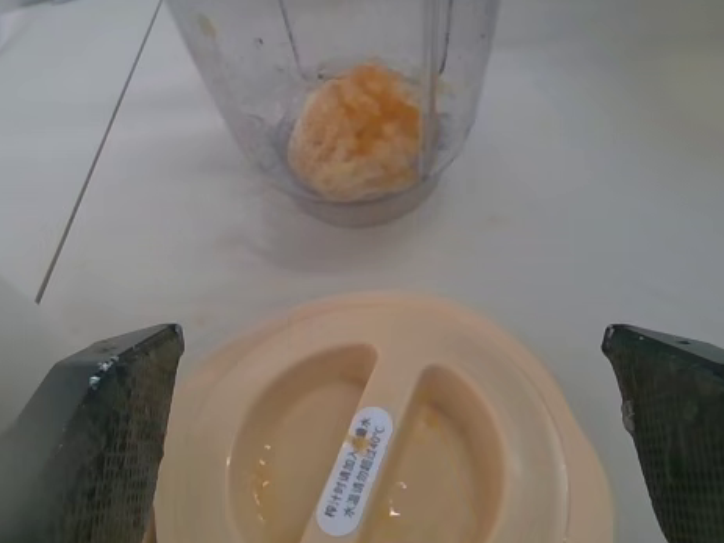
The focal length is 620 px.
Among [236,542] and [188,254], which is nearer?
[236,542]

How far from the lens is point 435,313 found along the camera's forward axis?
0.683 ft

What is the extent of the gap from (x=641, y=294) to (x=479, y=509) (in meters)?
0.103

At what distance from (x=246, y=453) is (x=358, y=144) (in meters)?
0.112

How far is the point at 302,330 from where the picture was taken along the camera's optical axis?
20.7 cm

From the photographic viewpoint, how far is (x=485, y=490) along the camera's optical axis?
0.562 feet

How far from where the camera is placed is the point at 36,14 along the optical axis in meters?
0.420

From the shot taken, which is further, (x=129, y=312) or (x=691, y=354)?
(x=129, y=312)

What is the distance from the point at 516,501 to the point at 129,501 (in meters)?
0.118

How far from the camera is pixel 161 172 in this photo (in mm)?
299

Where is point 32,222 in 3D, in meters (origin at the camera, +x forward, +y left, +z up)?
(0.287, 0.156, 0.023)

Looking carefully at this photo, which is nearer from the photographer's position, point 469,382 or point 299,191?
point 469,382

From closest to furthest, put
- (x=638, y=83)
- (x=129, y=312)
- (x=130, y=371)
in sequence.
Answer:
(x=130, y=371) → (x=129, y=312) → (x=638, y=83)

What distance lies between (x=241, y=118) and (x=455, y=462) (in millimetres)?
137

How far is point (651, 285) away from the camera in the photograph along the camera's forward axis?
22.6 centimetres

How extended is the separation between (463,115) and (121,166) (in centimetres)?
16.9

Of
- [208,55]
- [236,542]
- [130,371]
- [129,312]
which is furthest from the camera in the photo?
[129,312]

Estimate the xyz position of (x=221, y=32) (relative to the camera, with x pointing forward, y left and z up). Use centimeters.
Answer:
(19.1, 4.3, 7.3)

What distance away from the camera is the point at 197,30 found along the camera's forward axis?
195 millimetres

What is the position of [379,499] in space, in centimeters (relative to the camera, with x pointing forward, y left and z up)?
(16.7, -0.4, -6.2)

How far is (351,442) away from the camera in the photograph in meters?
0.174

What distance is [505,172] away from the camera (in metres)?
0.272
